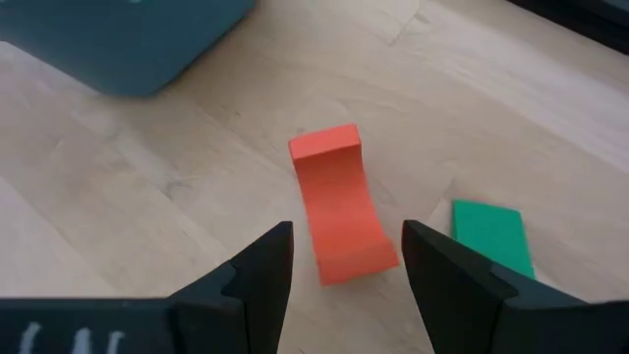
Counting sideways only, which of the flat green block at [492, 236] or the red arch-shaped block at [338, 201] sits farther from the right side of the frame? the red arch-shaped block
Which direction, as seen by the camera, would carry the flat green block at [492, 236] away from the red arch-shaped block at [338, 201] rather than toward it: right or left? right
